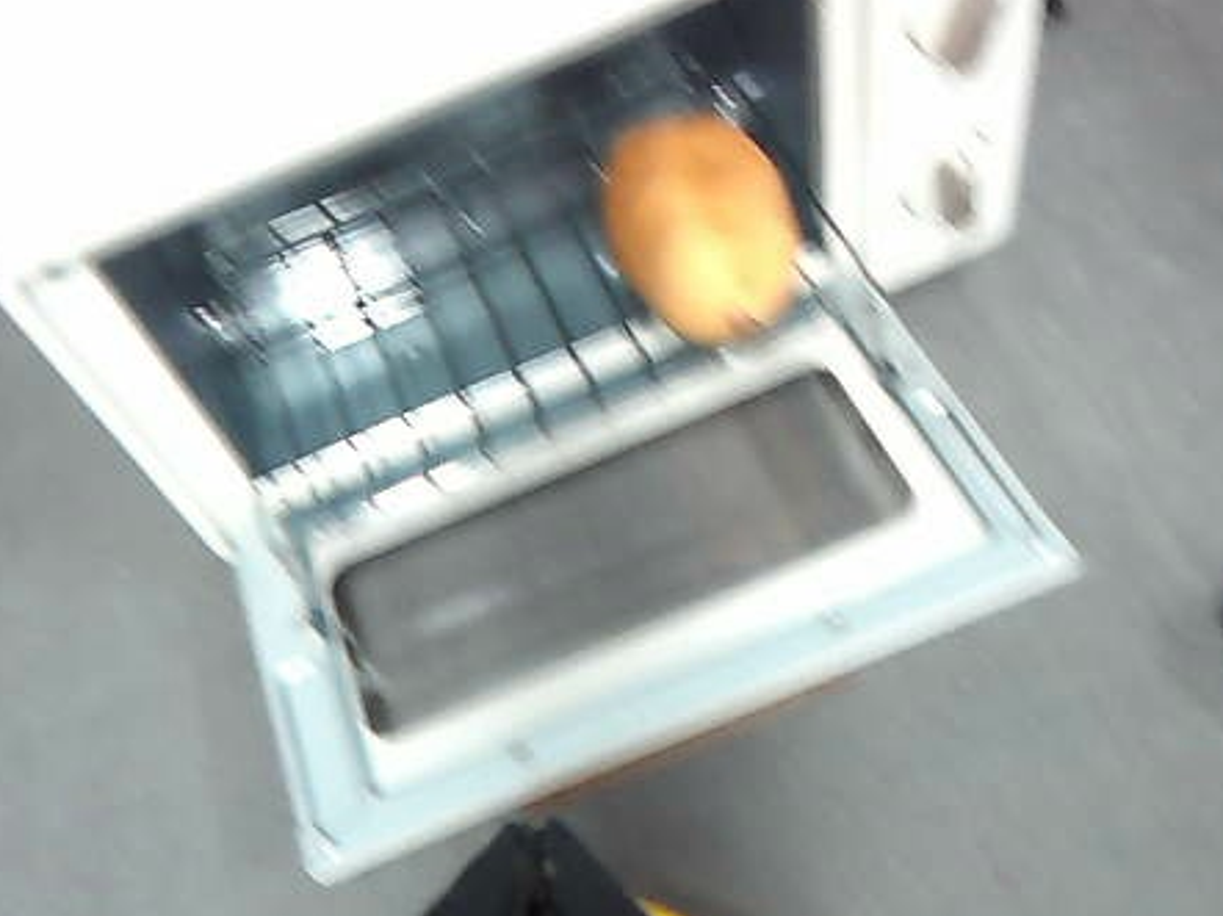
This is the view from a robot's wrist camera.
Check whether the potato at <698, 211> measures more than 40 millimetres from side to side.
yep
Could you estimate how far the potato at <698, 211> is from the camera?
About 44.9 centimetres from the camera.
